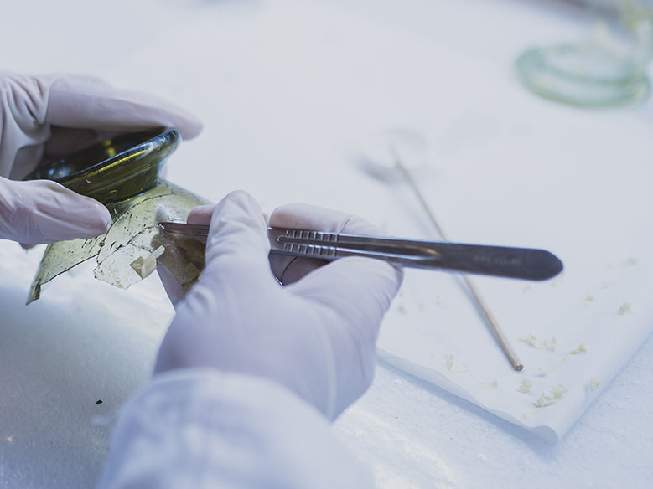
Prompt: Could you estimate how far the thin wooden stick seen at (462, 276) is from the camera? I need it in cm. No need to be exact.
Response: approximately 54 centimetres

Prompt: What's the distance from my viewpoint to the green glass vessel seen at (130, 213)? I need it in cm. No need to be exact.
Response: approximately 48 centimetres

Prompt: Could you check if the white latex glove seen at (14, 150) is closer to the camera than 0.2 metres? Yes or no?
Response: no

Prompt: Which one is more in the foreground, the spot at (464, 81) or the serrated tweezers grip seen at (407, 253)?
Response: the serrated tweezers grip seen at (407, 253)

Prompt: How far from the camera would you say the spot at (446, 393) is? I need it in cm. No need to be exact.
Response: approximately 49 centimetres

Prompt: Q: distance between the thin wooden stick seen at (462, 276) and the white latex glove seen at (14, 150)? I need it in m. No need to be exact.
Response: approximately 0.21 metres

